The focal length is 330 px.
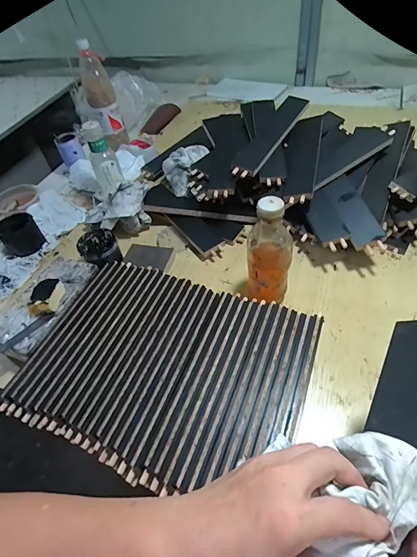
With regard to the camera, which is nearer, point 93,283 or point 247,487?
point 247,487

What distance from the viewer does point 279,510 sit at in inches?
7.80

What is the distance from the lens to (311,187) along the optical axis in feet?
2.115

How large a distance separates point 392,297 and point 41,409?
1.979 feet

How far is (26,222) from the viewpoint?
2.409 ft

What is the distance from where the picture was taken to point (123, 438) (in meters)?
0.428

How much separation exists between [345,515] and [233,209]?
0.645m

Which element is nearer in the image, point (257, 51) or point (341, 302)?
point (341, 302)

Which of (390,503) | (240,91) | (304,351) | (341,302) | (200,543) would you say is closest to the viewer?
(200,543)

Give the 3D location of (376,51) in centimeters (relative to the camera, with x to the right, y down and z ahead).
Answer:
(62.5, -84.3, 122.0)

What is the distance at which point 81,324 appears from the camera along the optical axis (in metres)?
0.549

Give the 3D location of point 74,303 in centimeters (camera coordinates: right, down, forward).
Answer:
(-23.8, 4.5, 58.0)

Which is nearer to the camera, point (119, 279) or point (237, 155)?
point (119, 279)

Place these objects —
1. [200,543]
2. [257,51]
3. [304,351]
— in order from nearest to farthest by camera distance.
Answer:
[200,543] → [304,351] → [257,51]

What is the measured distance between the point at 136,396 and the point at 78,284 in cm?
24.8

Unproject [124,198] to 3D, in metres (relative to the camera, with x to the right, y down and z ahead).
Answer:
(-0.190, -0.182, 0.744)

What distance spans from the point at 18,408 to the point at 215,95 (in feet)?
4.213

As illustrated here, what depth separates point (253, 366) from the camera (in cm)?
47.7

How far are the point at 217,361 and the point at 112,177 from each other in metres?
0.549

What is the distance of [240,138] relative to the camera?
788mm

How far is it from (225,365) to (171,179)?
524 millimetres

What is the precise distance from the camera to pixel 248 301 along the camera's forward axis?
0.559 m

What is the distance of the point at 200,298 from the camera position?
56.8 cm
